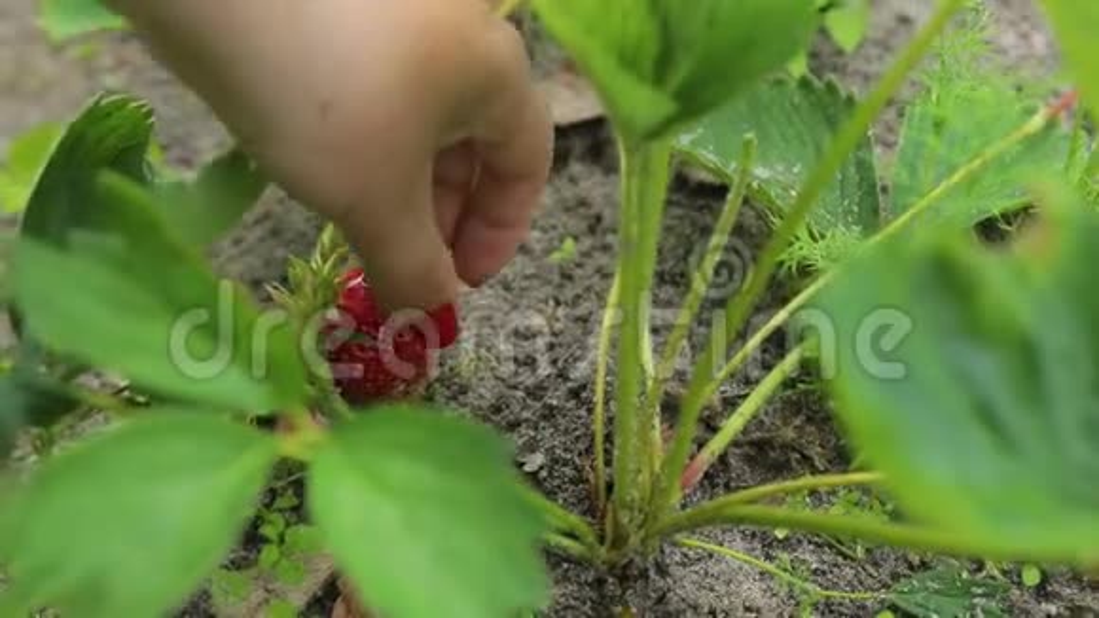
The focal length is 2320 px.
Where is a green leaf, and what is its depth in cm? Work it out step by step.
Pixel: (154, 309)
Edge pixels: (21, 241), (306, 393)
Size in pixels = √((306 - 21)² + (393 - 241)²) = 323 px
True size ≈ 5.3 cm
Depth = focal length · true size / size in pixels = 2320 · 5.3 / 323 = 38.1 cm
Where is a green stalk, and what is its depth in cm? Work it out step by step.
Pixel: (861, 531)
Edge pixels: (667, 520), (1092, 558)
Size in pixels = √((1092 - 667)² + (558 - 520)²) = 427 px
True size ≈ 7.7 cm
Depth = focal length · true size / size in pixels = 2320 · 7.7 / 427 = 41.8 cm
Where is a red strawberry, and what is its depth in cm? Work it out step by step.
Pixel: (381, 344)
Edge pixels: (324, 347), (455, 340)
Size in pixels = √((455 - 324)² + (347 - 340)²) = 131 px
True size ≈ 3.0 cm
Depth = focal length · true size / size in pixels = 2320 · 3.0 / 131 = 53.1 cm
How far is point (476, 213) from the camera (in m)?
0.515
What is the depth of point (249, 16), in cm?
42.3
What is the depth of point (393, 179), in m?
0.439
